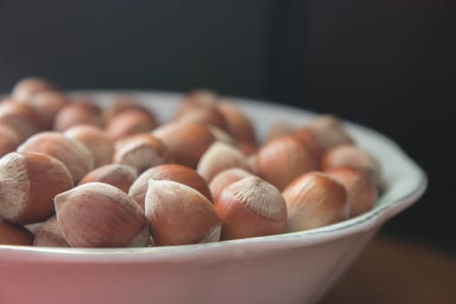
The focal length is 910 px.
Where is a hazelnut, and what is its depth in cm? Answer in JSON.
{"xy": [98, 216], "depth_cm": 20.7}
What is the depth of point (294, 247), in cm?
20.8
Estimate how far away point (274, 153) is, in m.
0.273
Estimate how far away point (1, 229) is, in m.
0.215
